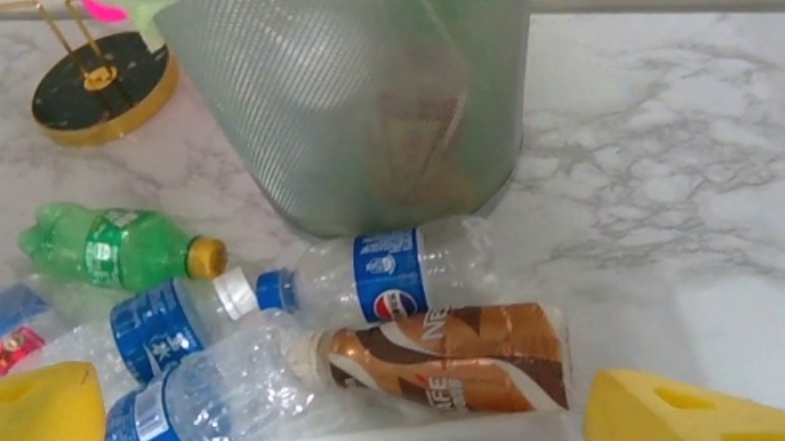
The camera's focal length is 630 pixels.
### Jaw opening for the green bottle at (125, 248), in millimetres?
55 mm

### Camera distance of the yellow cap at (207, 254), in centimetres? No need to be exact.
44 cm

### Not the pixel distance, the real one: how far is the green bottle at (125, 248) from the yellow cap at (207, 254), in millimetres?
59 mm

